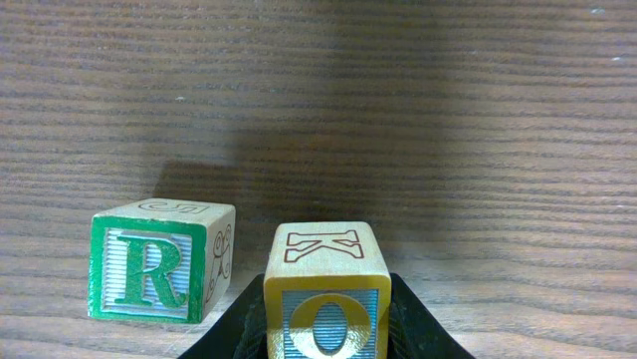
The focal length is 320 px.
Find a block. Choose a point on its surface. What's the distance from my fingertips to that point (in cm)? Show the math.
Where the fingertips would meet: at (317, 294), depth ≈ 9.5 cm
Block: at (328, 279), depth ≈ 7.4 cm
Forward = object depth - fingertip depth = 7.4 - 9.5 = -2.1 cm
Right of the fingertips ≈ 0.3 cm
Down from the fingertips ≈ -1.1 cm
Distance = √(forward² + right² + down²) = √((-2.1)² + 0.3² + (-1.1)²) = 2.4 cm
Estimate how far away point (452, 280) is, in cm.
11.6
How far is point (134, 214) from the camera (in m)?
0.084
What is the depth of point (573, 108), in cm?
11.2
